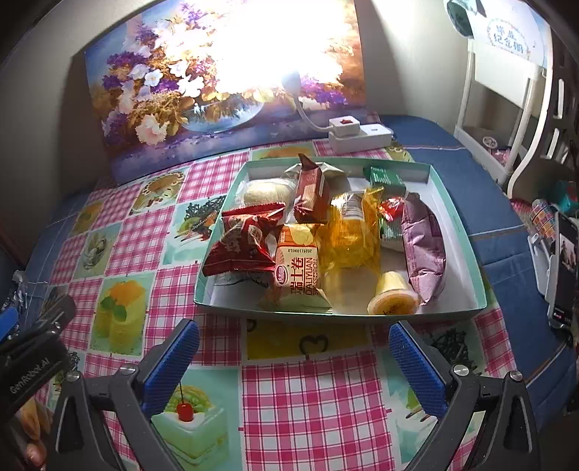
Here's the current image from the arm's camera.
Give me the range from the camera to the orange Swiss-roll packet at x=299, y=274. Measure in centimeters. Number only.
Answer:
19.5
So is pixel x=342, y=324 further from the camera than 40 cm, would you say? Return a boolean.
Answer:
false
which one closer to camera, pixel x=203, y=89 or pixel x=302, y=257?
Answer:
pixel x=302, y=257
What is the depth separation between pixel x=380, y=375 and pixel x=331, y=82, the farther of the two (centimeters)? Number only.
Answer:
19.5
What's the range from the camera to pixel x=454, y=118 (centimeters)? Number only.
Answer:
46.0
